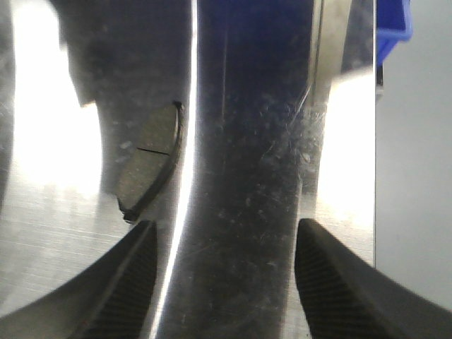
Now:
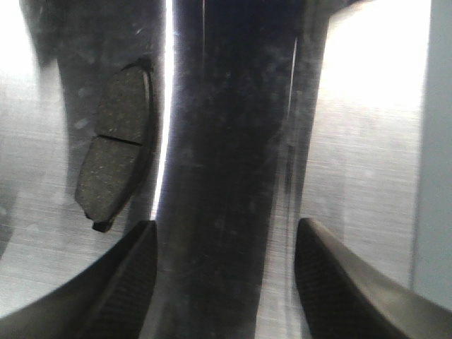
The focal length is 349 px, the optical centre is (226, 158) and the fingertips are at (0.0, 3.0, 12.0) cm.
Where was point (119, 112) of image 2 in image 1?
[155, 133]
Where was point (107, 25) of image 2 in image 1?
[153, 82]
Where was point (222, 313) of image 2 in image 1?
[221, 287]
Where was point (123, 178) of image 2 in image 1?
[153, 177]
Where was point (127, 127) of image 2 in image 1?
[160, 142]
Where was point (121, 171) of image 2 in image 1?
[152, 172]
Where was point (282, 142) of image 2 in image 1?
[273, 155]
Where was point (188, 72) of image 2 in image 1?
[206, 110]
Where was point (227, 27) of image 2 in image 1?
[236, 83]
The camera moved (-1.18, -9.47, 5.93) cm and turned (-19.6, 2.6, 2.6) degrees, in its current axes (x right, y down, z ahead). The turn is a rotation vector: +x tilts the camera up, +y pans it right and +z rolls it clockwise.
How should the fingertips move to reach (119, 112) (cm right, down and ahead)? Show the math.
In image 1: (155, 133)
Lens distortion: small
With the camera's turn undone = (155, 133) rotated by (19.6, -2.6, -2.6) degrees = (127, 8)
Disparity in y = 8 - 112 = -104 px
Pixels from centre = 8 - 158 = -150 px
Depth = (focal length * move down - pixels from centre * move ahead) / disparity = (349 * (-9.47) - (-150) * 5.93) / (-104) = (-3305.03 - (-889.5)) / (-104) = -2415.53 / (-104) = 23.2 cm
Right of the camera = (x - centre x) * depth / focal length = (119 - 226) * 23.2 / 349 = -7.1 cm
Down from the camera = (y - centre y) * depth / focal length = (112 - 158) * 23.2 / 349 = -3.1 cm
From the fingertips = (right, down, depth) - fingertips = (-7.1, -3.1, 23.2) - (0.0, 3.0, 12.0) = (-7.1, -6.1, 11.2) cm
Between the fingers? no
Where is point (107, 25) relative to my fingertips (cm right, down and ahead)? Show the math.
In image 1: (153, 82)
Lens distortion: small
With the camera's turn undone = (153, 82) rotated by (19.6, -2.6, -2.6) degrees = (117, -56)
Disparity in y = -56 - 25 = -81 px
Pixels from centre = -56 - 158 = -214 px
Depth = (focal length * move down - pixels from centre * move ahead) / disparity = (349 * (-9.47) - (-214) * 5.93) / (-81) = (-3305.03 - (-1269.02)) / (-81) = -2036.01 / (-81) = 25.1 cm
Right of the camera = (x - centre x) * depth / focal length = (107 - 226) * 25.1 / 349 = -8.6 cm
Down from the camera = (y - centre y) * depth / focal length = (25 - 158) * 25.1 / 349 = -9.6 cm
From the fingertips = (right, down, depth) - fingertips = (-8.6, -9.6, 25.1) - (0.0, 3.0, 12.0) = (-8.6, -12.6, 13.1) cm
Between the fingers? no
